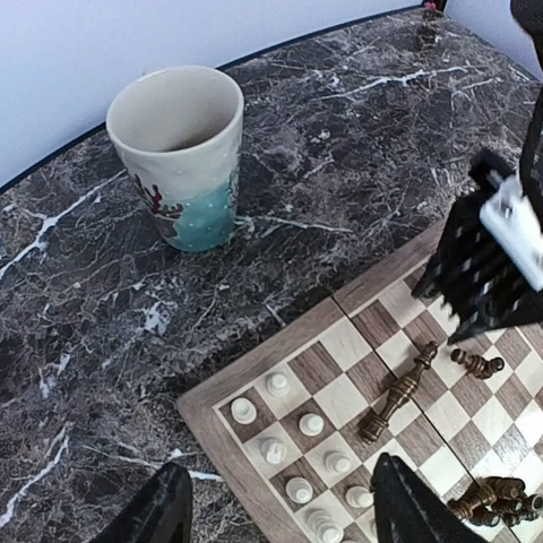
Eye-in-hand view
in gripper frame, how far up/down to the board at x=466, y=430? down by 12.6 centimetres
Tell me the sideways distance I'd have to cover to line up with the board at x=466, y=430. right by 14.3 centimetres
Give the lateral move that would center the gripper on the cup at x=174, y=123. left by 8.2 centimetres
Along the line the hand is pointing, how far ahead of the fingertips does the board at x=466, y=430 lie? 12.3 centimetres
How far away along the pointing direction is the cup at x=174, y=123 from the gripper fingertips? 24.3 centimetres
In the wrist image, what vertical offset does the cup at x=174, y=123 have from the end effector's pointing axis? up by 7.9 centimetres
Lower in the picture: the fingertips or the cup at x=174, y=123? the fingertips
